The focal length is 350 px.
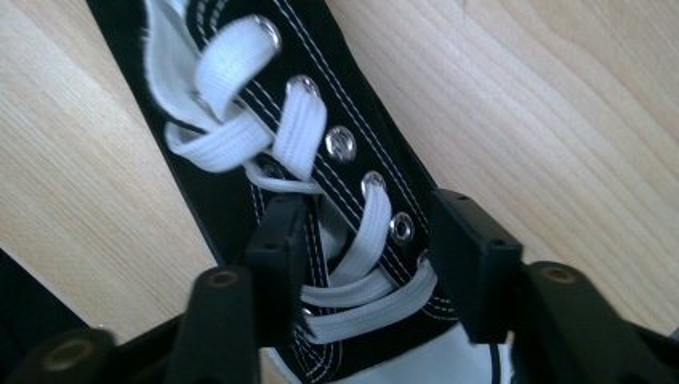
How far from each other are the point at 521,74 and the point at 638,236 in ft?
0.31

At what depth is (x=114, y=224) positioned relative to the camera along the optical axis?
153mm

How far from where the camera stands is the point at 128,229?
0.15 metres

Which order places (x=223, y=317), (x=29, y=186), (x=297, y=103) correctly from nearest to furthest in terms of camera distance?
(x=223, y=317) → (x=297, y=103) → (x=29, y=186)

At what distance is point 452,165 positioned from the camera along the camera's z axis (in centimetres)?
15.6

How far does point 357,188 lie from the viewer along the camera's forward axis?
0.315 feet

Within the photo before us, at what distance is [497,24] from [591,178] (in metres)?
0.08

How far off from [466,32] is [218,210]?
0.13 metres

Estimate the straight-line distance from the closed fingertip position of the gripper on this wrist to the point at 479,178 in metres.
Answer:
0.07

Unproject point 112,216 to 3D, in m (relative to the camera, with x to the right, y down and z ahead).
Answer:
(-0.100, 0.011, 0.153)

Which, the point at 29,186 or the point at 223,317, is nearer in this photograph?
the point at 223,317

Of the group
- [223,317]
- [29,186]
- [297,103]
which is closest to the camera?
[223,317]

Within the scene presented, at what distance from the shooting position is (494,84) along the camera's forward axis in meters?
0.15

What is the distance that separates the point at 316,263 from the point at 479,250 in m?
0.05

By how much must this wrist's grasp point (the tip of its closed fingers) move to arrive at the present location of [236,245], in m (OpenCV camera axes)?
(-0.043, 0.011, 0.004)

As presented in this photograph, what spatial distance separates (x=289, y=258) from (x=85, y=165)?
0.13 m

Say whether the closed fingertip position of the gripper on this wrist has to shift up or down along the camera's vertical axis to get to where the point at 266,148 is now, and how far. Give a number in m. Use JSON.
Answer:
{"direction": "up", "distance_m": 0.019}

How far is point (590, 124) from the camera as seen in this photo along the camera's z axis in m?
0.16

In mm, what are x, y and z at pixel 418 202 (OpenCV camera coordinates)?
(25, 3, 108)

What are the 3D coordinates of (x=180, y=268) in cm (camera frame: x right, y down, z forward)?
(-7.1, 3.4, 15.5)

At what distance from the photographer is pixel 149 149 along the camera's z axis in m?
0.15

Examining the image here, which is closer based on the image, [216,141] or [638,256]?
[216,141]

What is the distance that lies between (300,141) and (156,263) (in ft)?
0.35

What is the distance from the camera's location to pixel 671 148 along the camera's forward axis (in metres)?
0.16

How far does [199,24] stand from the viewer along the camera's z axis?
0.09 metres

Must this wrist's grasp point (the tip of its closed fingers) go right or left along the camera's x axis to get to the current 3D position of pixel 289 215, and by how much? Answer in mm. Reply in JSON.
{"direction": "left", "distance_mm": 21}
